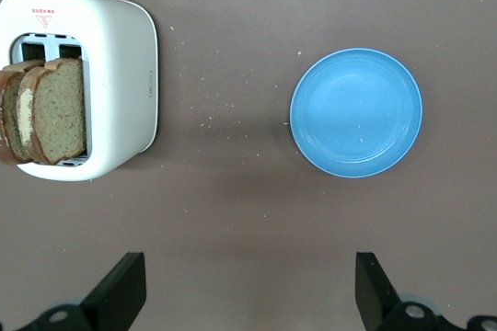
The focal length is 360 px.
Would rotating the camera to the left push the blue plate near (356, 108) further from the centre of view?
yes
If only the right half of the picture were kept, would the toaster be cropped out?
yes
